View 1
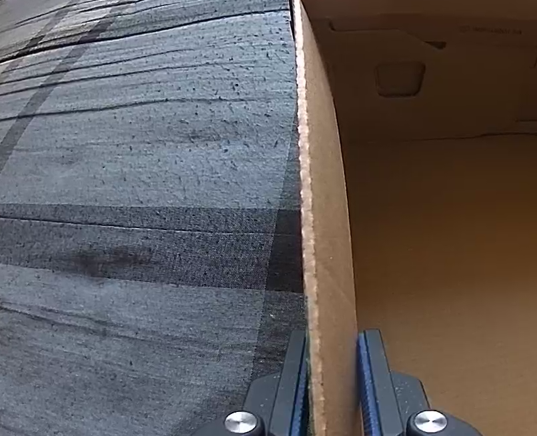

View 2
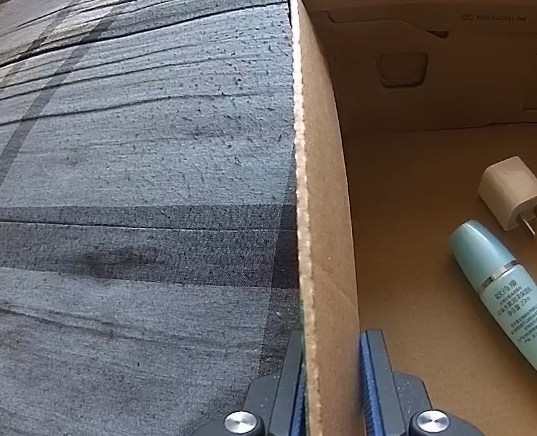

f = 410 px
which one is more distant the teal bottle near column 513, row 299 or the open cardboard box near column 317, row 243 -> The teal bottle, by depth.
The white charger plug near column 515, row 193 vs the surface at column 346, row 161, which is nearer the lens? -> The white charger plug near column 515, row 193 is nearer the lens.
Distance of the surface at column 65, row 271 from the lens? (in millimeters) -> 248mm.
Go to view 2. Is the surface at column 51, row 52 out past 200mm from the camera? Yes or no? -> Yes
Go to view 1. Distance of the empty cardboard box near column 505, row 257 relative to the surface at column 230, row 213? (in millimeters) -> Straight line: 162mm.
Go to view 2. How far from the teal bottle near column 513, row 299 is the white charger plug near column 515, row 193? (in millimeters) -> Straight line: 60mm.
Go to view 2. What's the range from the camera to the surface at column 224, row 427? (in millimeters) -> It's 76mm away.
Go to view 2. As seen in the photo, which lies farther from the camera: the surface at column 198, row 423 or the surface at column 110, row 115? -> Probably the surface at column 110, row 115.
